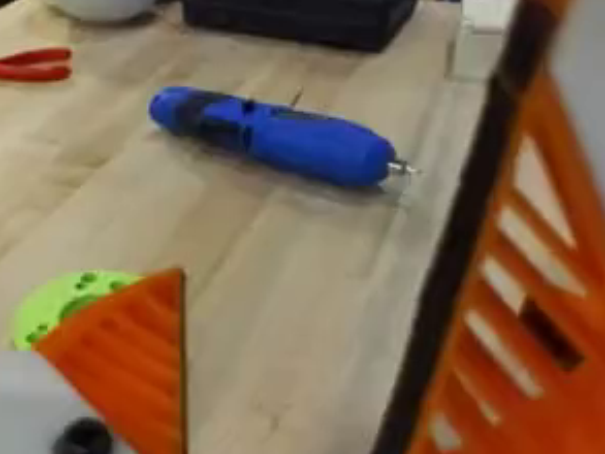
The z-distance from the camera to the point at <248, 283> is eighteen inches.
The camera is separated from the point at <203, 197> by twenty-two inches.
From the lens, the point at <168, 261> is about nineteen inches away.
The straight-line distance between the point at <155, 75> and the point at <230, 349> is sixteen inches.
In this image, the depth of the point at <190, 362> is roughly sixteen inches.
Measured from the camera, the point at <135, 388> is five inches away.
